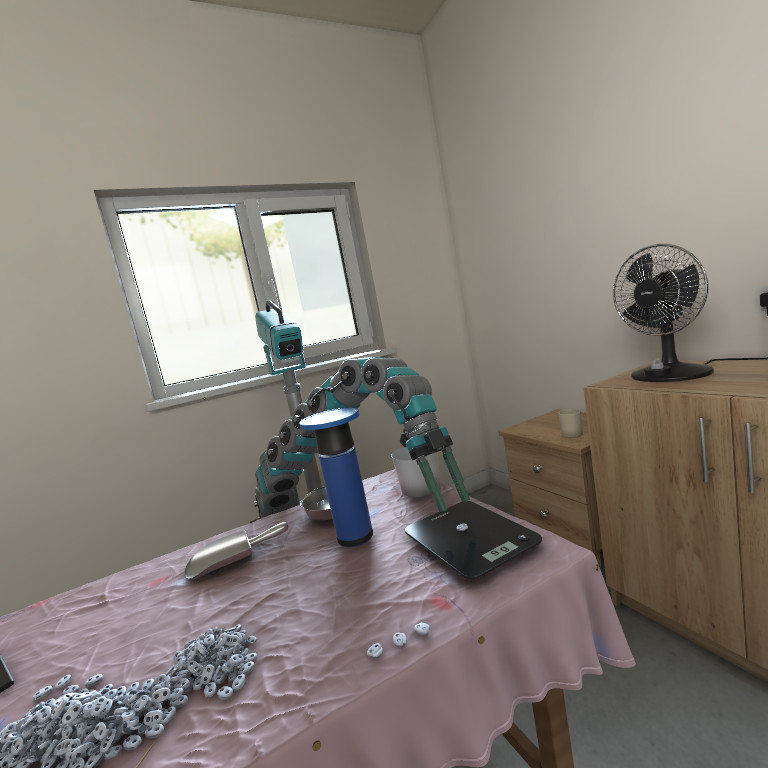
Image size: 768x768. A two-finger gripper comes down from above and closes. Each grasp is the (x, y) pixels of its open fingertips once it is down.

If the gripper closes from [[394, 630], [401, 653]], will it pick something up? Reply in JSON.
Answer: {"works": true}

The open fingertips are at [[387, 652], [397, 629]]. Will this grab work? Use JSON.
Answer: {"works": false, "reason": "slips"}

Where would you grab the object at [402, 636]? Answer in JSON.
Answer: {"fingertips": [[395, 653], [406, 630]]}

